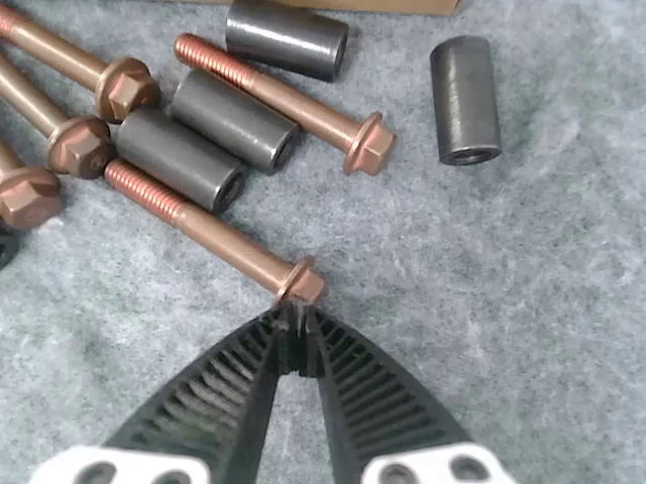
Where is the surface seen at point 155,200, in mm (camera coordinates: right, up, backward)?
(-53, 13, -136)

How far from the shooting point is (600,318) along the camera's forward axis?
0.137 metres

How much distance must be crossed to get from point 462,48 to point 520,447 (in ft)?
0.386

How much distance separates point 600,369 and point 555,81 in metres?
0.092

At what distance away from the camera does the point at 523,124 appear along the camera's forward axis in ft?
0.482

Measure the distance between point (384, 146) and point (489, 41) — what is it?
0.189ft

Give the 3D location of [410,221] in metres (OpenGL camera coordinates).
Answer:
(0.024, 0.007, -0.143)

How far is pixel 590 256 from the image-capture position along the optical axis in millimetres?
140

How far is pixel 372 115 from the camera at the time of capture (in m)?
0.132

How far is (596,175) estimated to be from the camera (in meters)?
0.144

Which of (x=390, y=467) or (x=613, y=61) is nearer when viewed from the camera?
(x=390, y=467)

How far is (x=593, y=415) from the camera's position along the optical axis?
133mm

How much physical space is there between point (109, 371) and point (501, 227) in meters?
0.127

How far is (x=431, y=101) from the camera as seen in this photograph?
0.488 feet

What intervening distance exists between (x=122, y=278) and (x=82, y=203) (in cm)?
2.8

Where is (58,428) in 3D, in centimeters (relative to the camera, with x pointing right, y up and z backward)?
(-8.1, -5.5, -13.5)

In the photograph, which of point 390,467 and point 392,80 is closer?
point 390,467

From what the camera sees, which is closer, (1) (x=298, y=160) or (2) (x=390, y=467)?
(2) (x=390, y=467)

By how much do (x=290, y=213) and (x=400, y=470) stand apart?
8.7 centimetres

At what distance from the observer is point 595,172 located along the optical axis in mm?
144

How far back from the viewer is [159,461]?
0.236ft
